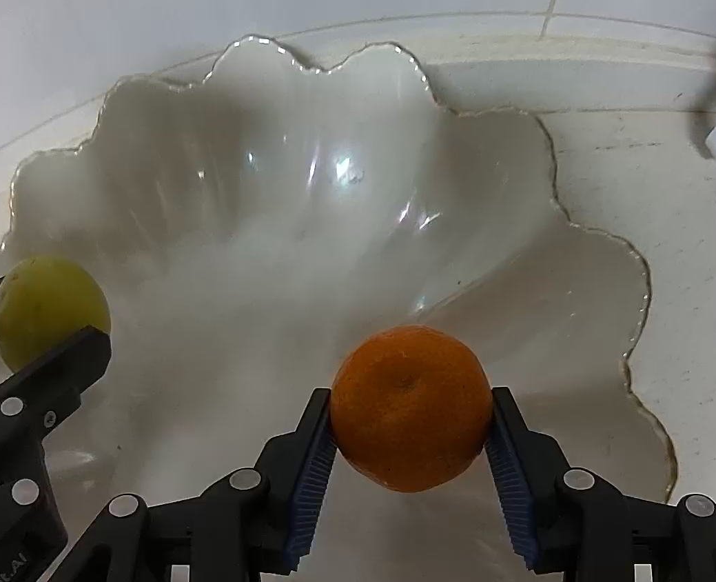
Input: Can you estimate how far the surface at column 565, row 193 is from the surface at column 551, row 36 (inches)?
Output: 3.5 inches
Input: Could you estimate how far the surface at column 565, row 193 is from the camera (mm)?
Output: 201 millimeters
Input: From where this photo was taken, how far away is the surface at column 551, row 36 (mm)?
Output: 181 millimeters
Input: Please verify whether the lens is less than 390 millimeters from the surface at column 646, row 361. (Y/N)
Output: Y
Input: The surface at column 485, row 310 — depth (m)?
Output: 0.152 meters
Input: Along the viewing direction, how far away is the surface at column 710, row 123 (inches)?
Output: 8.3 inches
